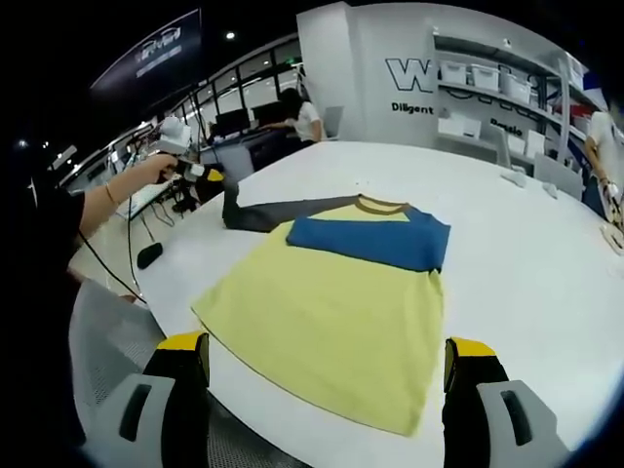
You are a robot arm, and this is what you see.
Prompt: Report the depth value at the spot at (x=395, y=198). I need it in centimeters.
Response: 49.1 cm

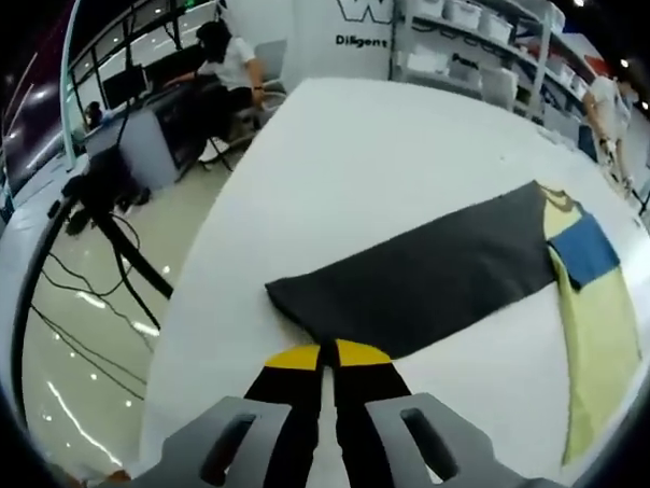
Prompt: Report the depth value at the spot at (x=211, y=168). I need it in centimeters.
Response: 166.8 cm

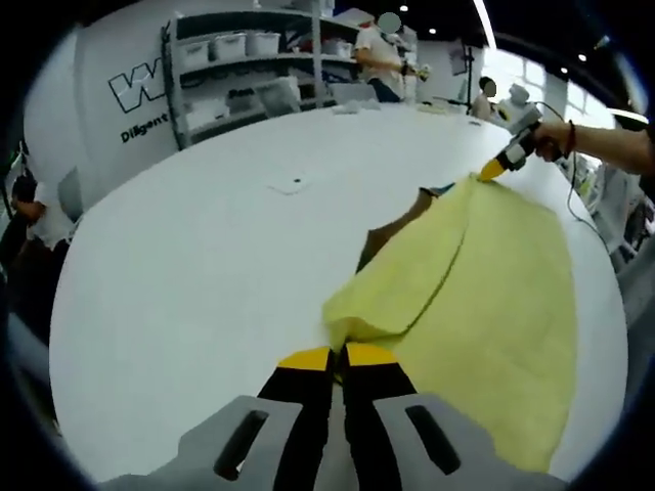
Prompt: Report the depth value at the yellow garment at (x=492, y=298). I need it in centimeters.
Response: 12.8 cm

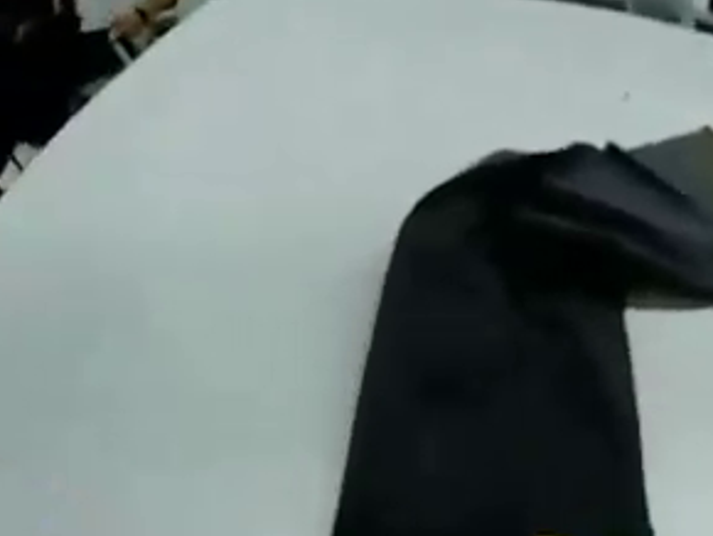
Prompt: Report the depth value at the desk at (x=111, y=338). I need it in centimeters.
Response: 18.9 cm

